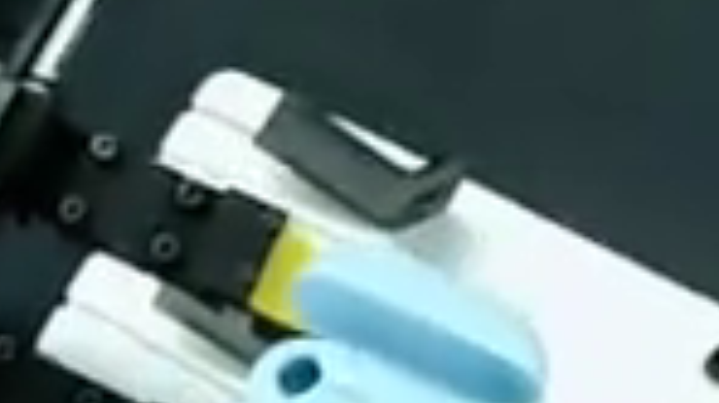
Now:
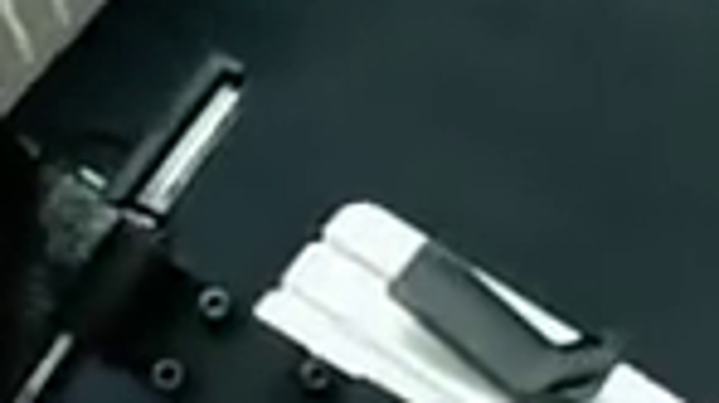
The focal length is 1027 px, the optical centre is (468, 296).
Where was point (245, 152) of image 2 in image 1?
[116, 26]
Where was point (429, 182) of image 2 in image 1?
[284, 40]
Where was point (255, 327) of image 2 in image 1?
[139, 165]
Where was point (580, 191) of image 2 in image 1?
[421, 38]
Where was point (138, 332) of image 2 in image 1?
[43, 180]
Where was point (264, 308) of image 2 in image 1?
[148, 159]
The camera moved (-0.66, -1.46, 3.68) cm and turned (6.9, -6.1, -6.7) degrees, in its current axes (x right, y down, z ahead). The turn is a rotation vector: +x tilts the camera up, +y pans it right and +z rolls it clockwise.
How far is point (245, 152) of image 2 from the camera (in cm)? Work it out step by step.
In image 1: (116, 26)
Lens distortion: too large to triangulate
Depth by eye ≈ 34.8 cm
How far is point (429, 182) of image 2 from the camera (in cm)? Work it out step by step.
In image 1: (284, 40)
Lens distortion: too large to triangulate
Depth by eye ≈ 34.2 cm
